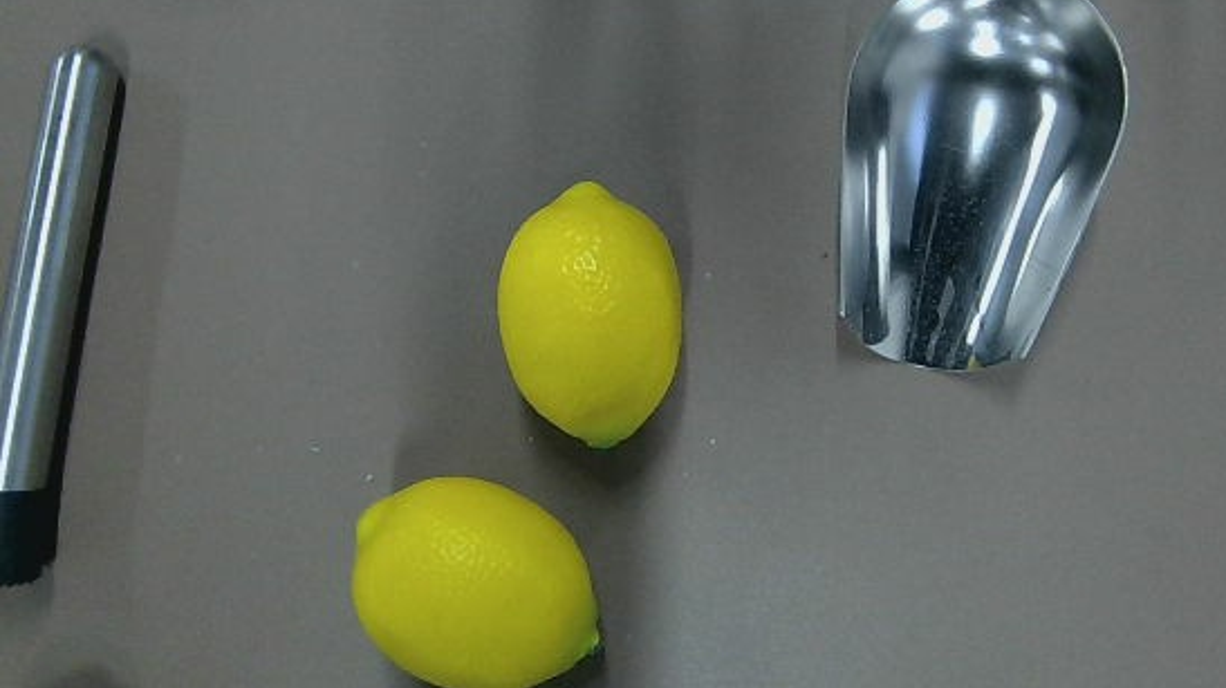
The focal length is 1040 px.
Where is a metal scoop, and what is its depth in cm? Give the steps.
Pixel: (980, 200)
Edges: (898, 0), (1126, 83)
Span in the image = sqrt((1126 - 898)**2 + (83 - 0)**2) = 243 px
Real span ~ 8.4 cm
Depth = focal length * real span / span in the image = 1040 * 8.4 / 243 = 36.0 cm
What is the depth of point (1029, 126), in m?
0.368
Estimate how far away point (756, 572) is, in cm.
39.2
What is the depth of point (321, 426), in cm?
40.7
